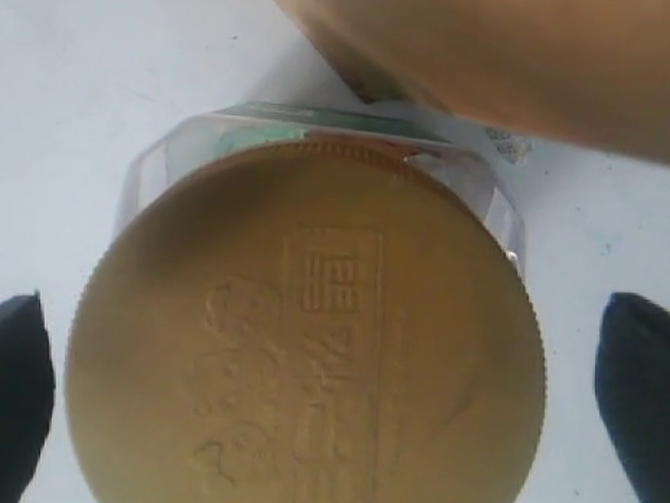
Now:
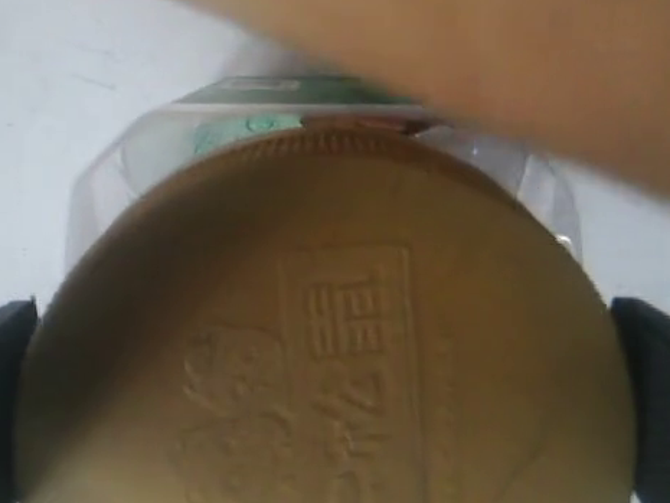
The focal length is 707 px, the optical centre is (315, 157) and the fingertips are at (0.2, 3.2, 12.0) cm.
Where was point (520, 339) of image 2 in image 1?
[461, 315]
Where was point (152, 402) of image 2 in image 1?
[177, 329]
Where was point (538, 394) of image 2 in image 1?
[470, 359]
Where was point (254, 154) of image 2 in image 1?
[276, 150]
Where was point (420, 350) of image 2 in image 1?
[384, 314]
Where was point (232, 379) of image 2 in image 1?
[240, 319]
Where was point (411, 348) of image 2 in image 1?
[377, 311]
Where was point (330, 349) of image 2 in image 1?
[316, 304]
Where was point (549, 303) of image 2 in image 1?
[487, 291]
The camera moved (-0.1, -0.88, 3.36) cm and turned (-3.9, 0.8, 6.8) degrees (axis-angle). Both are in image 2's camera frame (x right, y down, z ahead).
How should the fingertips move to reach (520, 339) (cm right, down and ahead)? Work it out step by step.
Same point in image 1: (461, 315)
Lens distortion: small
Corrected for the turn = (461, 315) rotated by (3.9, -0.8, -6.8) degrees = (464, 247)
Parallax in y = 247 − 339 = -92 px
Pixels from centre = 247 − 157 = 90 px
Depth = (focal length × move down − pixels from centre × move ahead) / parallax = (707 × (-0.88) − 90 × 3.36) / (-92) = (-622.16 − 302.4) / (-92) = -924.56 / (-92) = 10.0 cm
Right of the camera = (x − centre x) × depth / focal length = (520 − 315) × 10.0 / 707 = 2.9 cm
Down from the camera = (y − centre y) × depth / focal length = (339 − 157) × 10.0 / 707 = 2.6 cm
Offset = (right, down, depth) − fingertips = (2.9, 2.6, 10.0) − (0.2, 3.2, 12.0) = (2.7, -0.6, -2.0) cm
Would closing now pinch that exact spot? maybe
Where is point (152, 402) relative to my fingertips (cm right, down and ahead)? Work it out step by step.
Same point in image 1: (177, 329)
Lens distortion: small
Corrected for the turn = (177, 329) rotated by (3.9, -0.8, -6.8) degrees = (187, 295)
Parallax in y = 295 − 402 = -107 px
Pixels from centre = 295 − 157 = 138 px
Depth = (focal length × move down − pixels from centre × move ahead) / parallax = (707 × (-0.88) − 138 × 3.36) / (-107) = (-622.16 − 463.68) / (-107) = -1085.84 / (-107) = 10.1 cm
Right of the camera = (x − centre x) × depth / focal length = (152 − 315) × 10.1 / 707 = -2.3 cm
Down from the camera = (y − centre y) × depth / focal length = (402 − 157) × 10.1 / 707 = 3.5 cm
Offset = (right, down, depth) − fingertips = (-2.3, 3.5, 10.1) − (0.2, 3.2, 12.0) = (-2.5, 0.3, -1.9) cm
Would closing now pinch that exact spot? maybe
